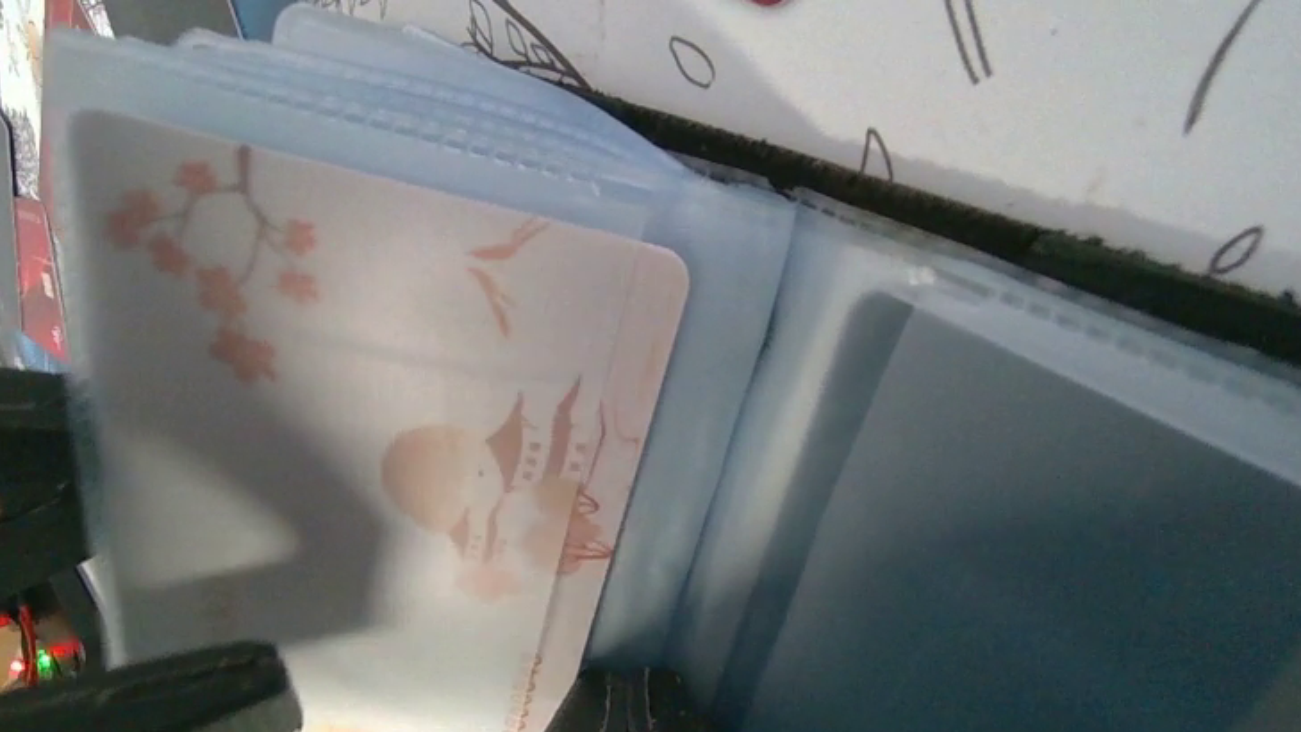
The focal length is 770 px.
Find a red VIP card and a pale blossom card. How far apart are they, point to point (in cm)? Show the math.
Red VIP card: pixel (29, 275), depth ≈ 27.7 cm
Pale blossom card: pixel (372, 347), depth ≈ 7.2 cm
Gap across the image ≈ 20.0 cm
Depth gap = 27.7 - 7.2 = 20.5 cm
Straight-line distance = √(gap across the image² + depth gap²) = √(20.0² + 20.5²) = 28.6 cm
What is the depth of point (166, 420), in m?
0.077
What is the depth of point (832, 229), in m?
0.066
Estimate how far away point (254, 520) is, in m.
0.082
